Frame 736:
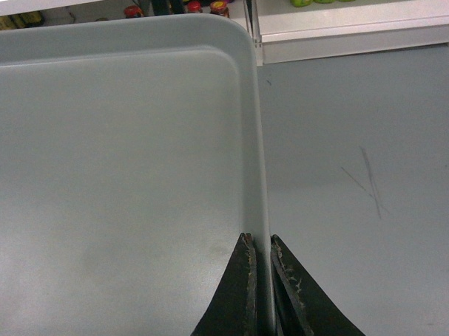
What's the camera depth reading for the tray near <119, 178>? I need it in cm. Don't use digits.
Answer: thirteen centimetres
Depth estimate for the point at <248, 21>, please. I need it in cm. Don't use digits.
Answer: one hundred thirty-three centimetres
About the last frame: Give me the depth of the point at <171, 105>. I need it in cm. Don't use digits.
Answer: fourteen centimetres
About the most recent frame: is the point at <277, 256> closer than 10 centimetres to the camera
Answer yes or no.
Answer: yes
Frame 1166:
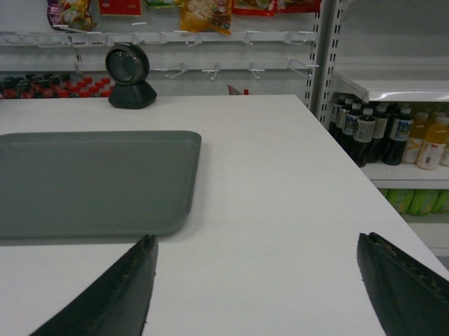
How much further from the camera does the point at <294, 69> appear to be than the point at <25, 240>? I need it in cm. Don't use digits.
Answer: eighty-six centimetres
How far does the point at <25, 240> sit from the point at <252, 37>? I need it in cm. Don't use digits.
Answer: one hundred two centimetres
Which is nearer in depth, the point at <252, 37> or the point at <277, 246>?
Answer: the point at <277, 246>
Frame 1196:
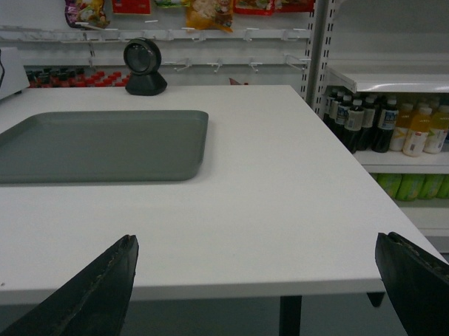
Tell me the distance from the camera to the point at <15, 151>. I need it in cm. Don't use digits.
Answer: forty-nine centimetres
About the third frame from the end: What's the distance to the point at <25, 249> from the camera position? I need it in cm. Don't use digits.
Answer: eleven centimetres
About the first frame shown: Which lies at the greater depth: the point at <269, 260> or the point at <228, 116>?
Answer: the point at <228, 116>
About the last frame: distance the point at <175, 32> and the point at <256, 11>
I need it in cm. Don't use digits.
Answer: thirty-three centimetres
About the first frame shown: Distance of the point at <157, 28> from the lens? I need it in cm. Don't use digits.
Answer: fifteen centimetres
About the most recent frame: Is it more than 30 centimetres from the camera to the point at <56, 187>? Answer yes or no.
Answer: yes
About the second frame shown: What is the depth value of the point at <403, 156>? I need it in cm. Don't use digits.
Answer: one hundred nine centimetres
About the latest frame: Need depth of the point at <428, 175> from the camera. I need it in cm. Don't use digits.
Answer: one hundred twenty-seven centimetres
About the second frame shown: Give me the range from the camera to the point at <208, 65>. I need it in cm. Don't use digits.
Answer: one hundred sixteen centimetres
